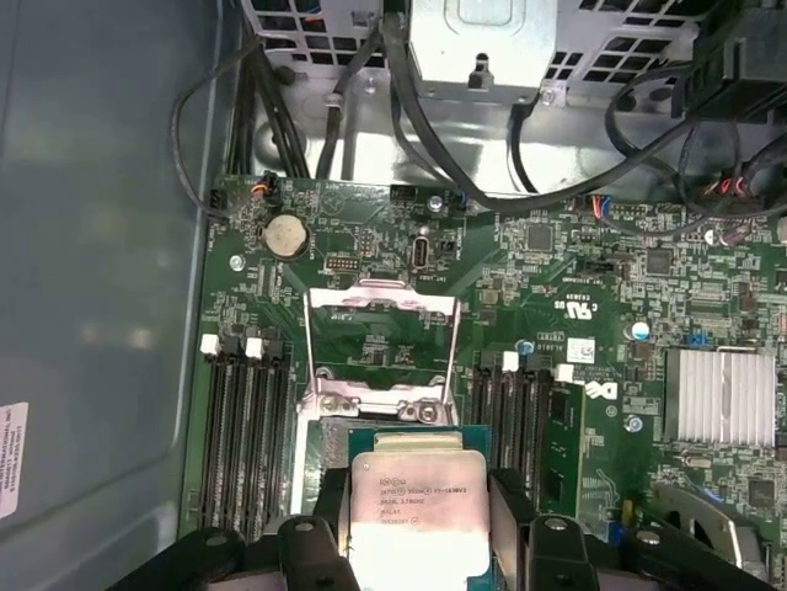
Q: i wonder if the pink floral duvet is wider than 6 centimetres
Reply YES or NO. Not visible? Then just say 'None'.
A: None
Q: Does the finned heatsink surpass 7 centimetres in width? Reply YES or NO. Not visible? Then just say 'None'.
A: NO.
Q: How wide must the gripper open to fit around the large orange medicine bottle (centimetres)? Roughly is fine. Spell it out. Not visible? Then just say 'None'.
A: None
